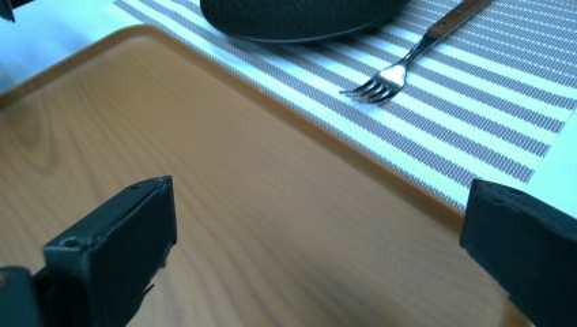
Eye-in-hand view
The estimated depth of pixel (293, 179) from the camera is 0.181 m.
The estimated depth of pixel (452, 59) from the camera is 0.229 m.
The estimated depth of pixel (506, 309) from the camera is 0.128 m.
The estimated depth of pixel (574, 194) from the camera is 0.158 m.
